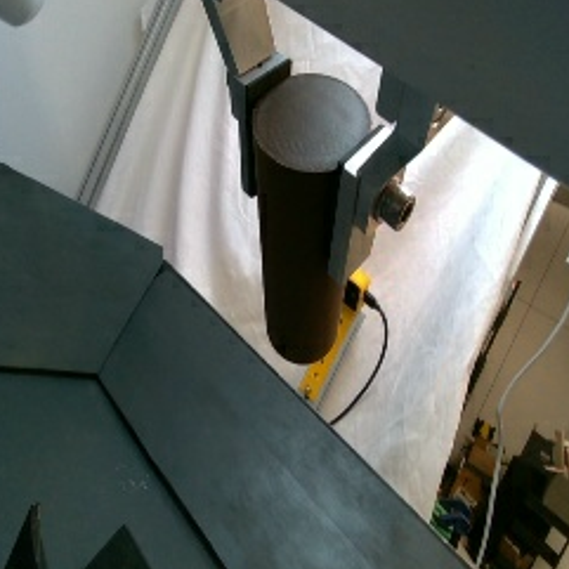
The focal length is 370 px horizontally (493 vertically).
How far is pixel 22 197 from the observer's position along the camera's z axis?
50.6 centimetres

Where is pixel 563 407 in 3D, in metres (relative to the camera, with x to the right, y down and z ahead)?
(3.245, 1.075, 4.302)

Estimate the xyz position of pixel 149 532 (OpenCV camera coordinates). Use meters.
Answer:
(-0.151, 0.209, 0.407)

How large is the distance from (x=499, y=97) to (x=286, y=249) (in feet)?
0.259

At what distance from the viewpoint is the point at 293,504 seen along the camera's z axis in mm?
468

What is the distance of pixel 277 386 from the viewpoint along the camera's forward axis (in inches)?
22.66

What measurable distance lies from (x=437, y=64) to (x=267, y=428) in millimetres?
498

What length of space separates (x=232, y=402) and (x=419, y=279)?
1.121 feet

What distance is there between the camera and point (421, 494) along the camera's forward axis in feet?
1.604

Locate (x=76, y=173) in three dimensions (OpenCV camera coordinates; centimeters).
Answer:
(-56.4, -22.6, 98.9)

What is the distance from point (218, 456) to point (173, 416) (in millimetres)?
84

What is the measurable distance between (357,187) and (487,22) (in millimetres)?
51

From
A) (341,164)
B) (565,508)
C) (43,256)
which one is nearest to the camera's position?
(341,164)

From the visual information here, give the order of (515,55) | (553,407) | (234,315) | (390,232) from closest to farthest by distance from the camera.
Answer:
(515,55) → (390,232) → (234,315) → (553,407)

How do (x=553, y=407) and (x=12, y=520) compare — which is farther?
(x=553, y=407)

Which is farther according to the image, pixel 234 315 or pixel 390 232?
pixel 234 315

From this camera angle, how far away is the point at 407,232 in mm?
661

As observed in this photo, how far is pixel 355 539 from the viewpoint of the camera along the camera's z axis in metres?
0.448

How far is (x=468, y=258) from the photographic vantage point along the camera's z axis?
1.809 feet

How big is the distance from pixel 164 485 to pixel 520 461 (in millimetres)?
4566

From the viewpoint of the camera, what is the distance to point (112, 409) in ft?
1.773

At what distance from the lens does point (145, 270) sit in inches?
27.28

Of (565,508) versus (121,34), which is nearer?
(121,34)
